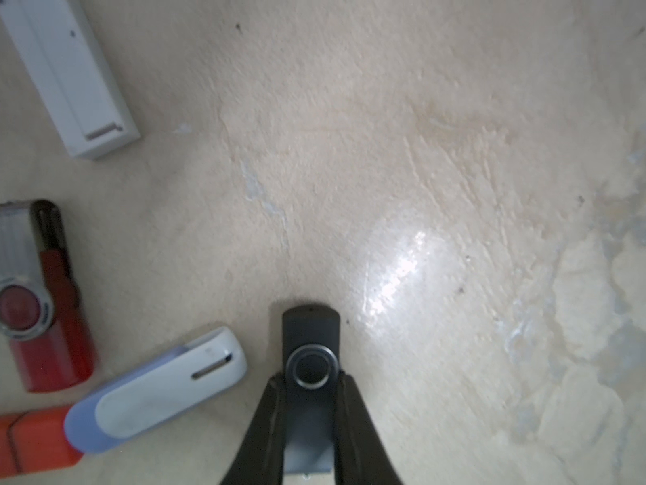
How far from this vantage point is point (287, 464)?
8.2 centimetres

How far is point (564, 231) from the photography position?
9.4 centimetres

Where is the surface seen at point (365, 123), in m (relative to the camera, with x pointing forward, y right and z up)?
(0.081, 0.013, 0.033)

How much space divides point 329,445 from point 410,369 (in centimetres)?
3.5

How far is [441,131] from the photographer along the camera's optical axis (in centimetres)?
8.4

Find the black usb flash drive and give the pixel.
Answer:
[311, 336]

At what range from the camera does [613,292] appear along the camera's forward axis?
0.100m

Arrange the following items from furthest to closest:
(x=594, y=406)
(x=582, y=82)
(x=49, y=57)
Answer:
(x=594, y=406) → (x=582, y=82) → (x=49, y=57)

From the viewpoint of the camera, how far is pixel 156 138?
75 mm

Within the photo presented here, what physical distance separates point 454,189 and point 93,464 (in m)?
0.142

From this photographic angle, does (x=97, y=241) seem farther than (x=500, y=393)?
No

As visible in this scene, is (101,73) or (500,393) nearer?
(101,73)

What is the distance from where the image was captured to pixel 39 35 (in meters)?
0.061

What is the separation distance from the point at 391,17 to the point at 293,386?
0.103m

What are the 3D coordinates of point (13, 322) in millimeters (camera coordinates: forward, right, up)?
(71, -84, -20)

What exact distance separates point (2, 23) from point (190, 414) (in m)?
0.112

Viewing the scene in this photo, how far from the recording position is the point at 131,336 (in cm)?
8.3

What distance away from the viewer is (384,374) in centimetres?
9.5
